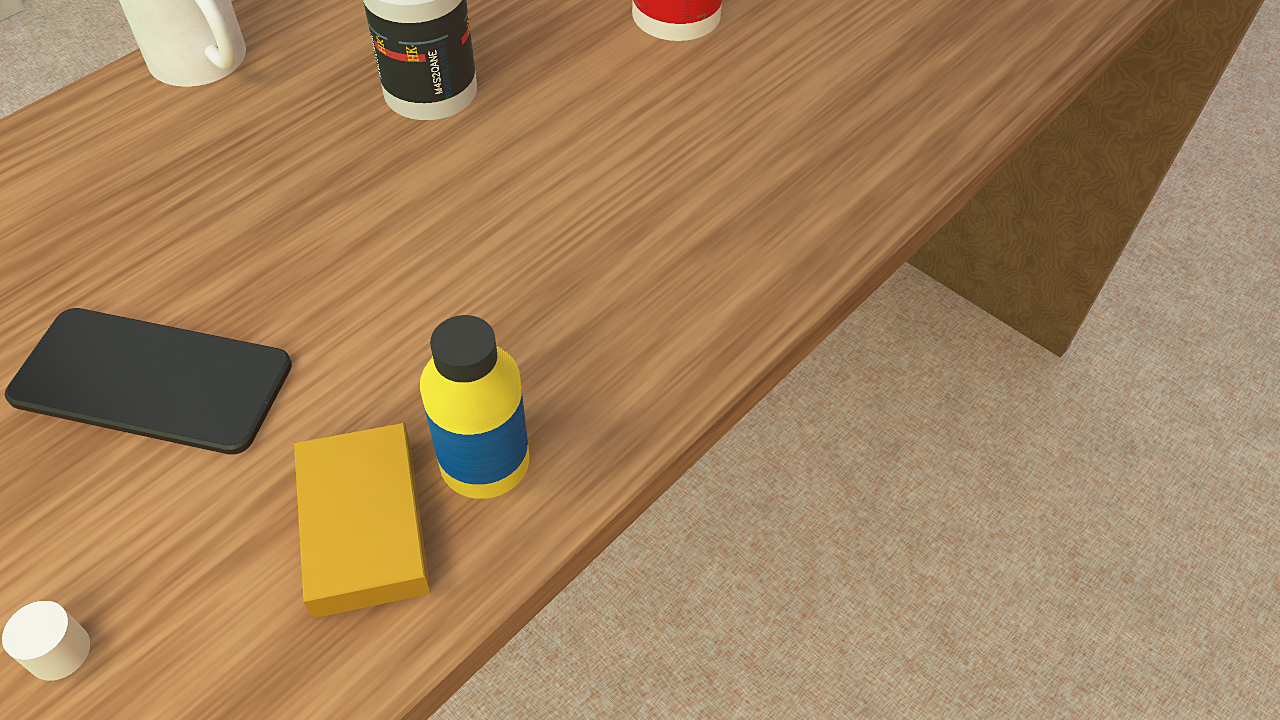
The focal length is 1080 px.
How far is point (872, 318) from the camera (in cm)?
172.5
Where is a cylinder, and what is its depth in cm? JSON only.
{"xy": [46, 640], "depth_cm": 49.2}
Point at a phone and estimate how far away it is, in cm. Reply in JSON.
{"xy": [151, 380], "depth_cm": 60.1}
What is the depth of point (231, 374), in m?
0.605
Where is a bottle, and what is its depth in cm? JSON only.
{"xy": [475, 409], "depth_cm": 50.9}
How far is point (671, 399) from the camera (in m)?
0.611
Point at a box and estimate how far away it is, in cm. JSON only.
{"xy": [359, 521], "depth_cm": 53.7}
